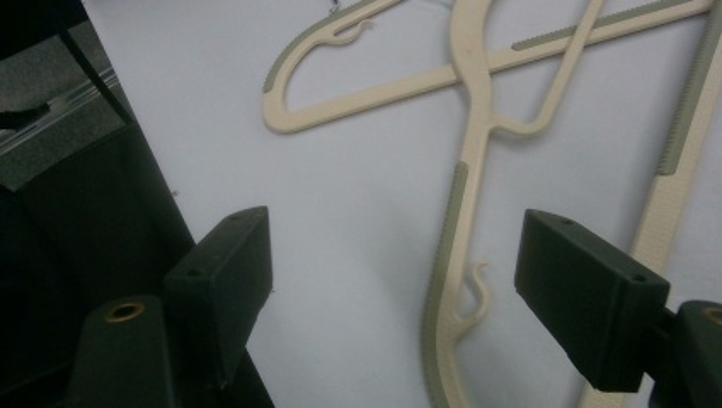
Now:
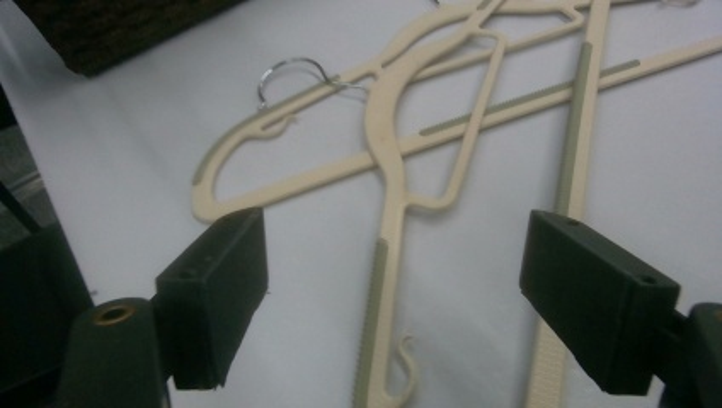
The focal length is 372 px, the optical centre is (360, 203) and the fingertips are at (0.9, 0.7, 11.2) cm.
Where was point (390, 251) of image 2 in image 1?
[470, 177]
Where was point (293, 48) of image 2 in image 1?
out of view
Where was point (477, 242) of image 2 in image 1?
[567, 173]
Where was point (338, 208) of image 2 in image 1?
[415, 126]
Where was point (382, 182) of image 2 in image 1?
[465, 101]
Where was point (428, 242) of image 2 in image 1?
[512, 169]
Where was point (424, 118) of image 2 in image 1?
[520, 28]
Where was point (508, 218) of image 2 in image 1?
[607, 151]
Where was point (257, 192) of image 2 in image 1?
[330, 104]
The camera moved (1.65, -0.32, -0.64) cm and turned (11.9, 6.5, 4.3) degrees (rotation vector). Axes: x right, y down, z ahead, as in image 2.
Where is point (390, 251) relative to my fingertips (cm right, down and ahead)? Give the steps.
Match in image 1: (470, 177)
Lens distortion: small
Corrected for the turn = (470, 177) rotated by (-11.9, -6.5, -4.3) degrees = (426, 248)
Shift in x = 426 - 390 = 36 px
Pixels from centre = 426 - 360 = 66 px
Depth = (focal length · move right - pixels from centre · move ahead) / shift = (372 · 1.65 - 66 · (-0.64)) / 36 = (613.8 - (-42.24)) / 36 = 656.04 / 36 = 18.2 cm
Right of the camera = (x - centre x) · depth / focal length = (390 - 360) · 18.2 / 372 = 1.5 cm
Down from the camera = (y - centre y) · depth / focal length = (251 - 203) · 18.2 / 372 = 2.3 cm
From the fingertips = (right, down, depth) - fingertips = (1.5, 2.3, 18.2) - (0.9, 0.7, 11.2) = (0.6, 1.6, 7.0) cm
Between the fingers? no
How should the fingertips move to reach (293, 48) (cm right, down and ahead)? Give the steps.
Match in image 1: out of view, so can't triangulate
Depth ≈ 28.5 cm
Right of the camera = (x - centre x) · depth / focal length = (293 - 360) · 28.5 / 372 = -5.1 cm
Down from the camera = (y - centre y) · depth / focal length = (48 - 203) · 28.5 / 372 = -11.9 cm
From the fingertips = (right, down, depth) - fingertips = (-5.1, -11.9, 28.5) - (0.9, 0.7, 11.2) = (-6.0, -12.6, 17.3) cm
Between the fingers? no
